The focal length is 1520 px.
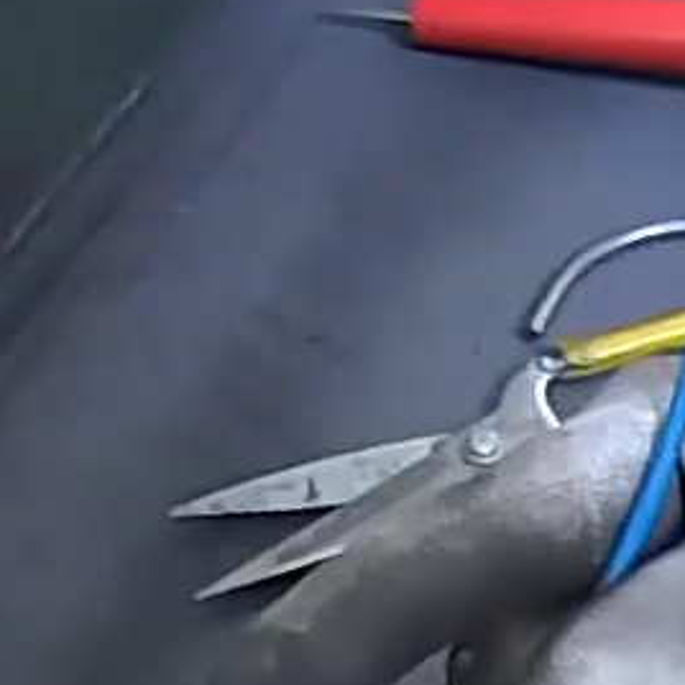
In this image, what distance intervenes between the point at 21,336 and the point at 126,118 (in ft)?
0.320

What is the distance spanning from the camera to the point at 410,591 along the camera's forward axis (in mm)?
230

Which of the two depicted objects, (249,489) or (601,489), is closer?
(601,489)

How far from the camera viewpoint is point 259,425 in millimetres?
438

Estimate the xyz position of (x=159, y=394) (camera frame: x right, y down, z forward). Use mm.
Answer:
(-52, 15, 449)

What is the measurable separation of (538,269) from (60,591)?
171 millimetres

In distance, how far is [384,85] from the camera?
21.07 inches

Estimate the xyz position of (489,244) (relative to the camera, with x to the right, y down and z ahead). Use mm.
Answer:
(46, -31, 478)

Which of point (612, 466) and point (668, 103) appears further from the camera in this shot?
point (668, 103)

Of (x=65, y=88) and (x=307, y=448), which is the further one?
(x=65, y=88)

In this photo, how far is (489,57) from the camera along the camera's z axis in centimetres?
54.5

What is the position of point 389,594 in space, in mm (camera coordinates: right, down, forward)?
(7, 37, 229)

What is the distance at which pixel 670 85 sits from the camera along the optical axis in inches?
20.83

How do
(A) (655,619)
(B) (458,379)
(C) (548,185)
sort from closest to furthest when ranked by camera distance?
(A) (655,619), (B) (458,379), (C) (548,185)

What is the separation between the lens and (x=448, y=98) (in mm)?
531

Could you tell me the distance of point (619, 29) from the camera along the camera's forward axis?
0.519 m

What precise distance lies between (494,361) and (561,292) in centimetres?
3.3

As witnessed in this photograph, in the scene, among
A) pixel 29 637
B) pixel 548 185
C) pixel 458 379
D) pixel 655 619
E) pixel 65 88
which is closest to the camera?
pixel 655 619

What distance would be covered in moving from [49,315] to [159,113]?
9.2 centimetres

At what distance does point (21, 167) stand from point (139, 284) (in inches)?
2.78

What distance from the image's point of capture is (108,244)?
19.29 inches

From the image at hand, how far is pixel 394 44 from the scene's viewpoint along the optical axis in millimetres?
552

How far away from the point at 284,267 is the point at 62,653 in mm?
140
